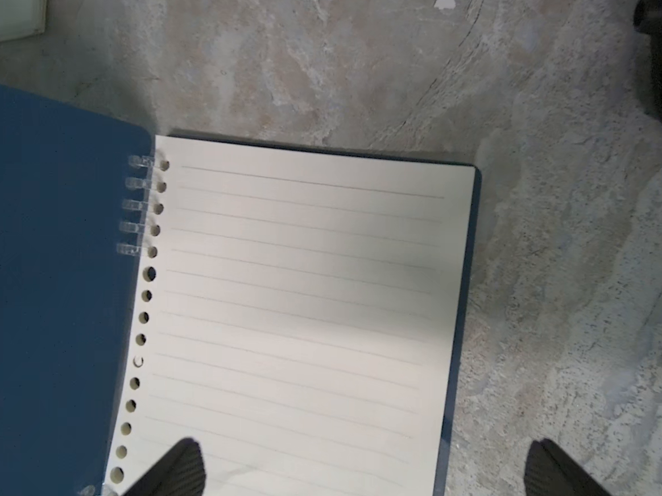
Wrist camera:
If the robot pushed the cream lined page sideways toward the mid-table blue notebook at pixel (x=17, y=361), would it push to the left or right, as seen by the camera?
1) right
2) left
Answer: 2
If the image were flipped left-to-right, on which side of the mid-table blue notebook would the cream lined page be, right or left?
1) left
2) right
Answer: 1
